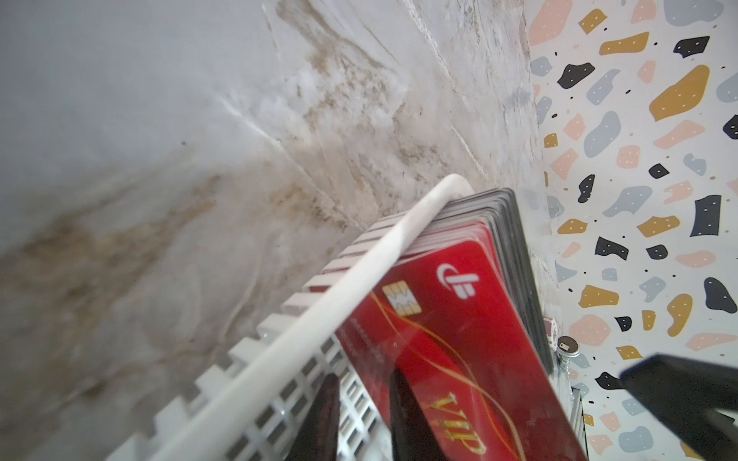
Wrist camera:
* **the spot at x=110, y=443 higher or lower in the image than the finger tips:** lower
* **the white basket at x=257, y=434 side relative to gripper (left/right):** left
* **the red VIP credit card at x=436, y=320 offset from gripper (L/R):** right by 21 mm
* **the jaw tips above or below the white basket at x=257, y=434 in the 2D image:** above
